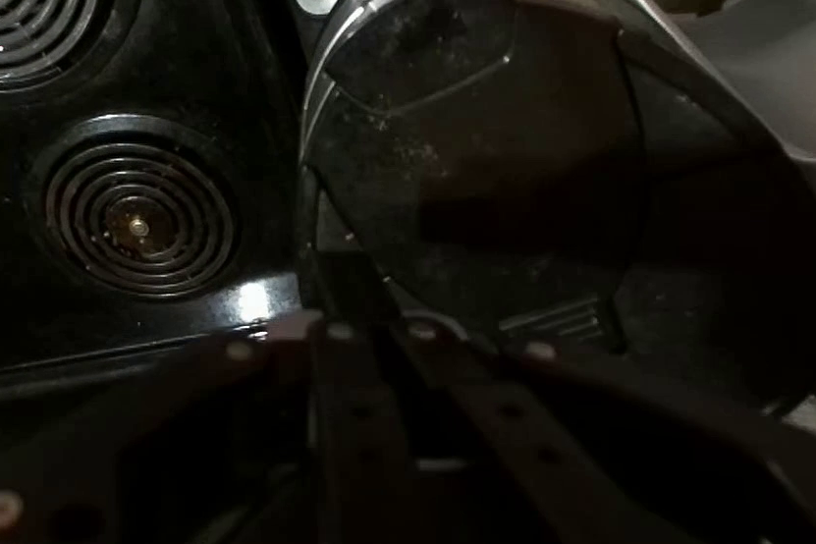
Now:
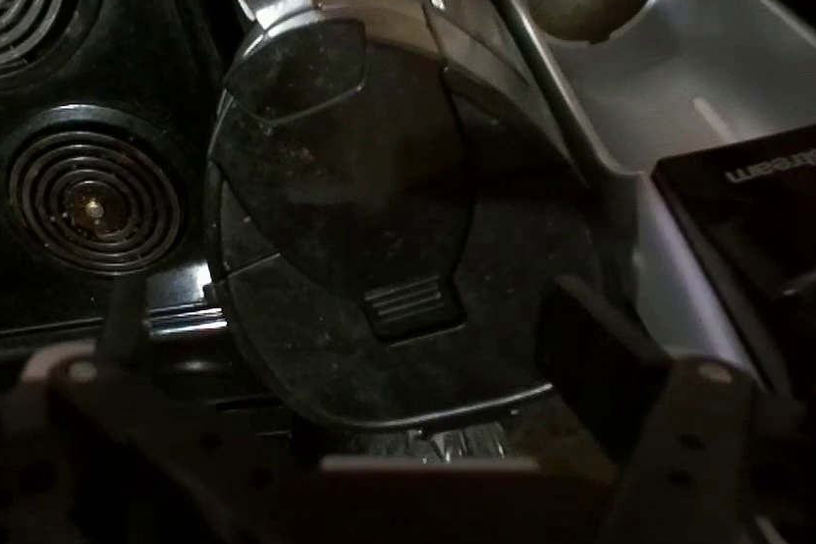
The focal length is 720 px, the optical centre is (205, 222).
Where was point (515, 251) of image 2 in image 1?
[697, 264]
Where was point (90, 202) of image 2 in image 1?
[134, 220]
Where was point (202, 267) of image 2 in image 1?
[257, 285]
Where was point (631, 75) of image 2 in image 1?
[759, 46]
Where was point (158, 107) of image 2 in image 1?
[206, 112]
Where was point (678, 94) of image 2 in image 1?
out of view
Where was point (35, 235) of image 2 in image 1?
[75, 257]
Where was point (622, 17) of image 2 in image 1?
out of view
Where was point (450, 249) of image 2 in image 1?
[611, 264]
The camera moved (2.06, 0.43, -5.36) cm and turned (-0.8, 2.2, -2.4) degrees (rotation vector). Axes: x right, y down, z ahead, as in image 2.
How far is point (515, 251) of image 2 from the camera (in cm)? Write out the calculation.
Same point in image 1: (697, 264)
Lens distortion: small
With the camera's turn undone = (697, 264) rotated by (0.8, -2.2, 2.4) degrees = (655, 272)
Parallax in x = 655 - 515 = 140 px
Pixels from centre = 655 - 205 = 450 px
Depth = (focal length * move right - pixels from centre * move ahead) / parallax = (720 * 2.06 - 450 * (-5.36)) / 140 = (1483.2 - (-2412)) / 140 = 3895.2 / 140 = 27.8 cm
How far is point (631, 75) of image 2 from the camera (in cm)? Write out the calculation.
Same point in image 1: (759, 46)
Lens distortion: small
With the camera's turn undone = (759, 46) rotated by (0.8, -2.2, 2.4) degrees = (725, 63)
Parallax in x = 725 - 631 = 94 px
Pixels from centre = 725 - 205 = 520 px
Depth = (focal length * move right - pixels from centre * move ahead) / parallax = (720 * 2.06 - 520 * (-5.36)) / 94 = (1483.2 - (-2787.2)) / 94 = 4270.4 / 94 = 45.4 cm
